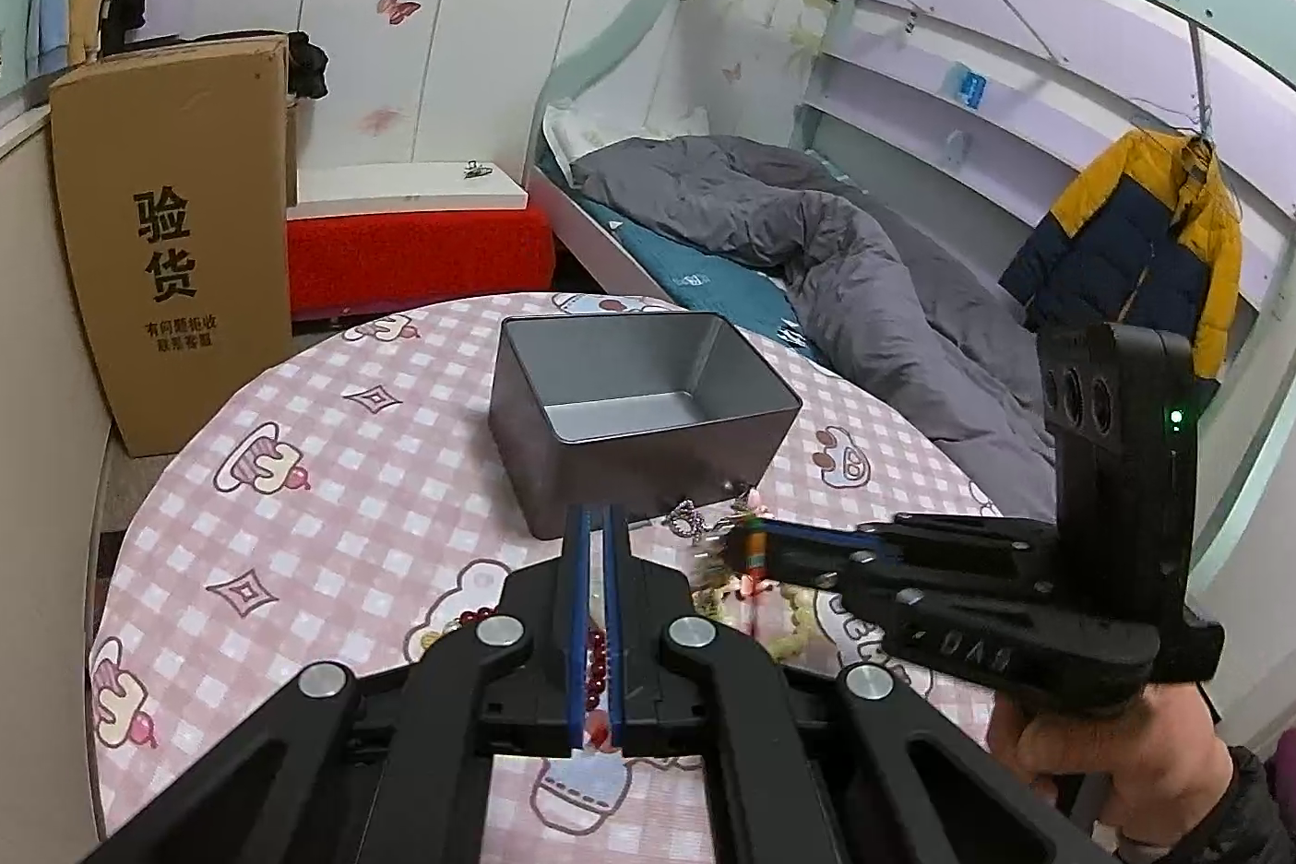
Pushing the dark grey box at [707, 397] to the cardboard box at [168, 144] moves it, in depth from the camera, farther
Since the cardboard box at [168, 144] won't move, the dark grey box at [707, 397] must go to the left in the image to meet it.
The way the dark grey box at [707, 397] must go, vertically in the frame, to land at the cardboard box at [168, 144] is up.
